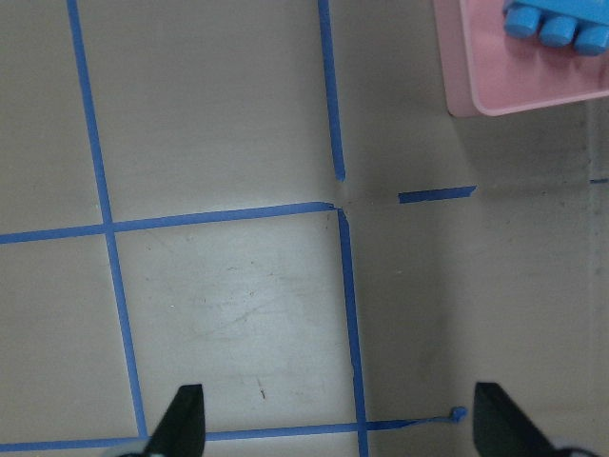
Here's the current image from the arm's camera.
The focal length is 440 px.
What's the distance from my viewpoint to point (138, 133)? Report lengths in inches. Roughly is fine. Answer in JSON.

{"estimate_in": 17}

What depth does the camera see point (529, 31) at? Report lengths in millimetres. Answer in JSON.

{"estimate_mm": 329}

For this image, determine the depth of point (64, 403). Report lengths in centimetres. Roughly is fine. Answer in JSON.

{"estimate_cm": 49}

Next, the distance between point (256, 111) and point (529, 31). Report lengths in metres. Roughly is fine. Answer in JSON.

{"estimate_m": 0.24}

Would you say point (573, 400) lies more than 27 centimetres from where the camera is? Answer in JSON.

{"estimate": true}

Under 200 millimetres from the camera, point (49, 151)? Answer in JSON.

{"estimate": false}

